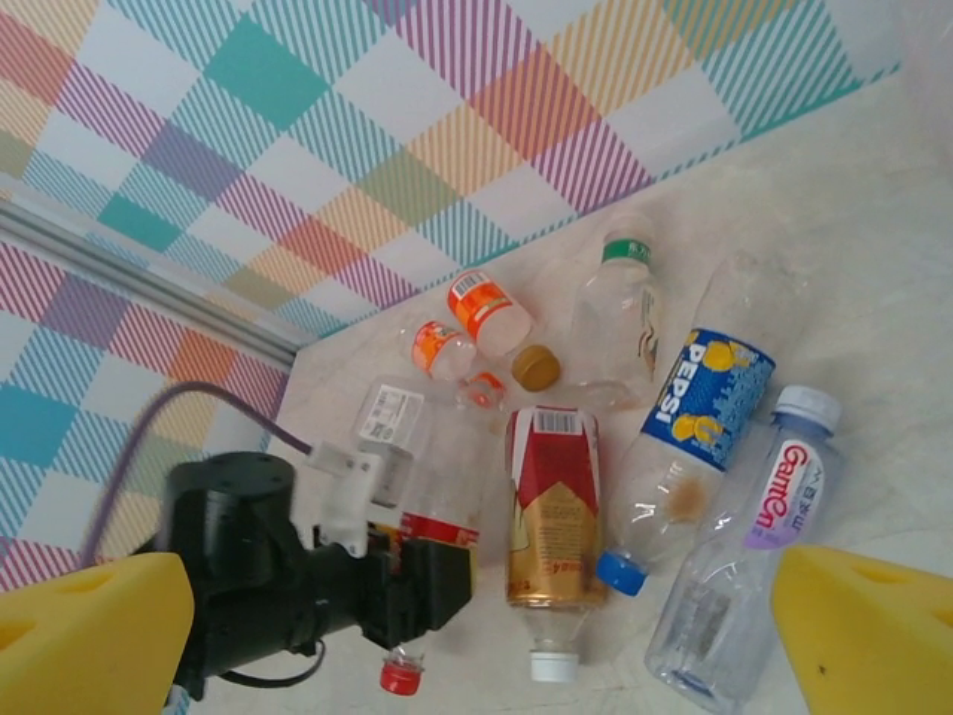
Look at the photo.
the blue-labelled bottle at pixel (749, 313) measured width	5.2cm.
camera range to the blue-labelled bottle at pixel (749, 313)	37.3cm.
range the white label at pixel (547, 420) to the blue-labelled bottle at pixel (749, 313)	15.3cm.
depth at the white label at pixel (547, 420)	42.6cm.
